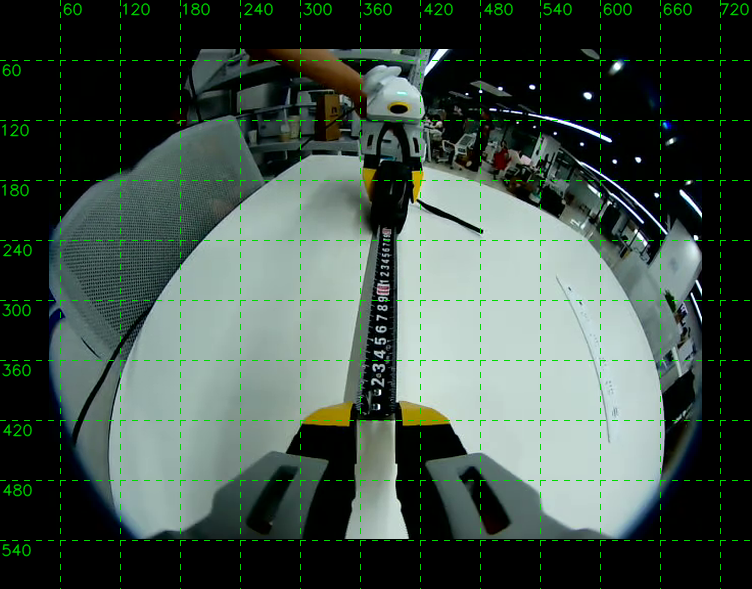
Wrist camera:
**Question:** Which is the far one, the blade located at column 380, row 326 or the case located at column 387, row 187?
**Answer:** the case

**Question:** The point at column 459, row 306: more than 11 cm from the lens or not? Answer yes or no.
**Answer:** yes

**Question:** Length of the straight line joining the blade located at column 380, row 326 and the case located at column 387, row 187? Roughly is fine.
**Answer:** 16 cm

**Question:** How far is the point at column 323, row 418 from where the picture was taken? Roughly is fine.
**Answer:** 8 cm

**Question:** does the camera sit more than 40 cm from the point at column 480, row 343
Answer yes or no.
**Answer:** no

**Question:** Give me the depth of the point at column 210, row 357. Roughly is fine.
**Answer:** 13 cm

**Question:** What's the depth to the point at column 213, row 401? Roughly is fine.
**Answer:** 11 cm

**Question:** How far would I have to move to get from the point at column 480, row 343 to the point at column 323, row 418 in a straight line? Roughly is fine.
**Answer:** 16 cm

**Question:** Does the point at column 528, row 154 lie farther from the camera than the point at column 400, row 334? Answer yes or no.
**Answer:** yes

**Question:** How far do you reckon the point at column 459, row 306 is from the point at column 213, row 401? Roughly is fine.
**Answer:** 24 cm

